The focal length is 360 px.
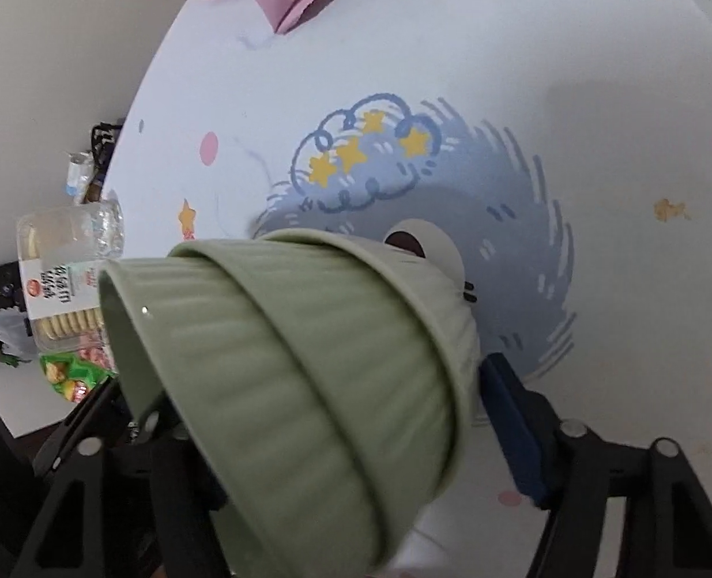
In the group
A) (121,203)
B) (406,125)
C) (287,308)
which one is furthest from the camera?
(121,203)

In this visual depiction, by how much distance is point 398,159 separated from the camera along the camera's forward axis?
145 mm

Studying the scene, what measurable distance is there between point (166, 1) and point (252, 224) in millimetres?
873

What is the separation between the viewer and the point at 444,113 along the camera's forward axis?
5.02 inches

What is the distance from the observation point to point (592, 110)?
3.71 inches

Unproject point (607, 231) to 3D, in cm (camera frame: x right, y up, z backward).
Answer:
(9.0, 1.9, -10.3)

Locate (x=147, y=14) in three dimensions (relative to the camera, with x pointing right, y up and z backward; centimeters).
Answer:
(-54.8, 67.6, -57.5)

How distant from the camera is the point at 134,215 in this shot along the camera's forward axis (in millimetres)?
333

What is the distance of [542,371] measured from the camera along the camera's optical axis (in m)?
0.129

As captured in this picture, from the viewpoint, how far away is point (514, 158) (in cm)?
11.7

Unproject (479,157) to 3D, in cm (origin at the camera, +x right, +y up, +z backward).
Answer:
(4.8, 5.1, -12.5)

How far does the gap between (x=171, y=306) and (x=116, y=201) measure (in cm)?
41.6

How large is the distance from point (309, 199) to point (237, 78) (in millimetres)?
106

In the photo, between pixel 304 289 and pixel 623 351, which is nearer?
pixel 304 289

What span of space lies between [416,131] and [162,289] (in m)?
0.116

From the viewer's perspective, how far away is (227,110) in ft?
0.671

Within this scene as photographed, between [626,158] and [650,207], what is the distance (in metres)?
0.020

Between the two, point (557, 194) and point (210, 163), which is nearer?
point (557, 194)

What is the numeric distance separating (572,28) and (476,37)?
40 millimetres

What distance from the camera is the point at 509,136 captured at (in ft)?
0.379

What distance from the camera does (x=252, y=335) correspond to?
0.072 metres

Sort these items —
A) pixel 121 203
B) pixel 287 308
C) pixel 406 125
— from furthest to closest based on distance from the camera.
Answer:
1. pixel 121 203
2. pixel 406 125
3. pixel 287 308
